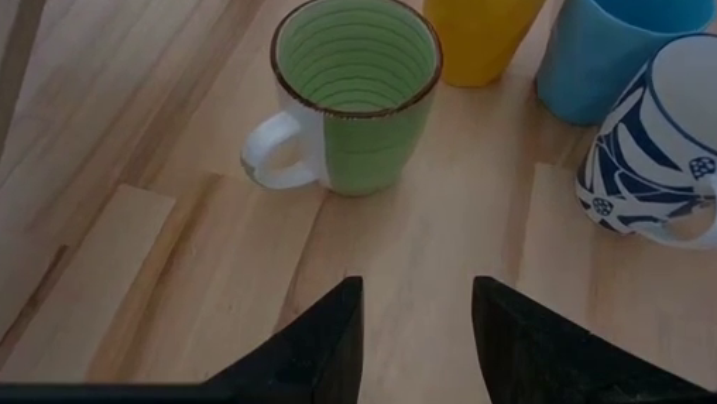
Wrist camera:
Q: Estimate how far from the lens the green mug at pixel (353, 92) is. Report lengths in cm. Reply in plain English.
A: The green mug at pixel (353, 92) lies at roughly 29.0 centimetres from the camera.
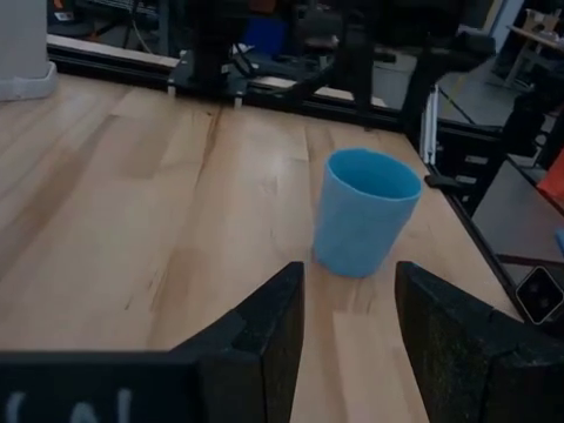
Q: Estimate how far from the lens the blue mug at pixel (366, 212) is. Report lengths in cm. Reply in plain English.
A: The blue mug at pixel (366, 212) lies at roughly 30.6 centimetres from the camera.
